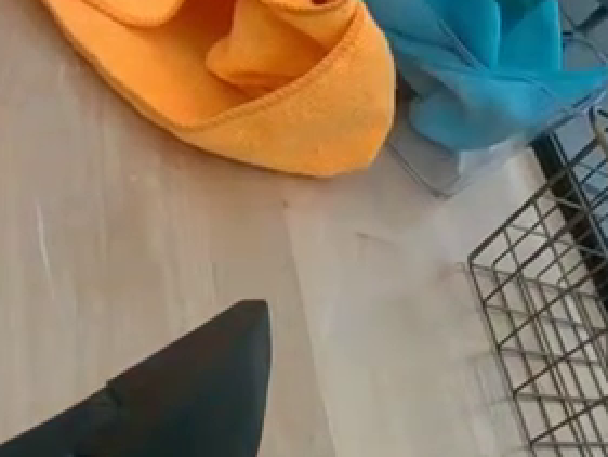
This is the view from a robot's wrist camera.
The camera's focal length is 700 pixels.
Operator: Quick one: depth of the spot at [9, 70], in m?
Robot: Approx. 0.296 meters.
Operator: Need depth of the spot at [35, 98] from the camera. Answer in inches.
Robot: Approx. 11.7 inches.
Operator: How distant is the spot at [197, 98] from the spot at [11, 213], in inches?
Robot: Approx. 4.4 inches.
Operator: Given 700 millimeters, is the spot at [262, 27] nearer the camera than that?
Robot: Yes.
